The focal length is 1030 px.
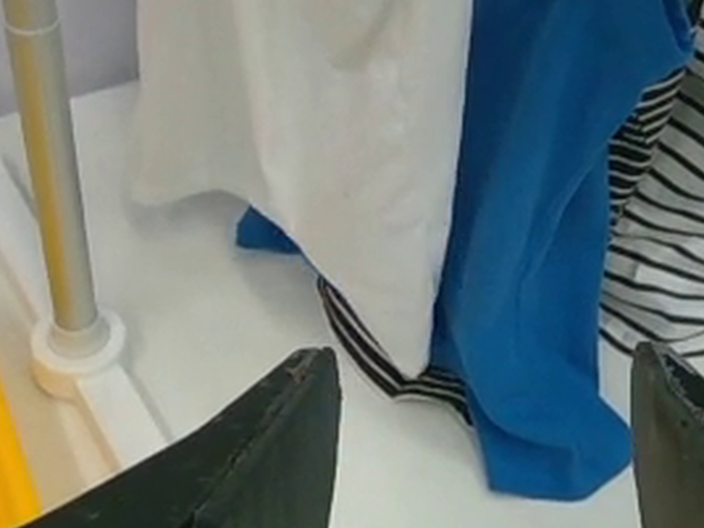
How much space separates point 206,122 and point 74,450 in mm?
207

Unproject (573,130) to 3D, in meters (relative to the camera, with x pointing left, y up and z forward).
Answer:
(-0.110, 0.066, 0.499)

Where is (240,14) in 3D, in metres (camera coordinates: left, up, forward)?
(0.053, 0.121, 0.505)

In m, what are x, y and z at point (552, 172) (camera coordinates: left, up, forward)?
(-0.103, 0.047, 0.519)

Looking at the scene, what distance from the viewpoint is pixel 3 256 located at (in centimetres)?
69.8

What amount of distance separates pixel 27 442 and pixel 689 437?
574 mm

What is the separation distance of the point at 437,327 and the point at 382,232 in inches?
4.54

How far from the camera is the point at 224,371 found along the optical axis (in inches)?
25.95

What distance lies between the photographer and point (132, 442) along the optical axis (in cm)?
60.7

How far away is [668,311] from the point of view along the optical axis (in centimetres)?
67.1

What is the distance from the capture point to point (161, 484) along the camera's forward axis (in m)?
0.096

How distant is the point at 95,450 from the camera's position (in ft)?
2.043

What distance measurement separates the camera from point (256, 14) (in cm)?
50.1

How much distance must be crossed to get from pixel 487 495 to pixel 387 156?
233 millimetres

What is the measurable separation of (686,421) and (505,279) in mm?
456

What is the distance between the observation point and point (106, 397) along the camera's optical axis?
0.624 metres

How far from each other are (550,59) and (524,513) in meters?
0.282

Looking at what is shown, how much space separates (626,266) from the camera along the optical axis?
0.685 metres
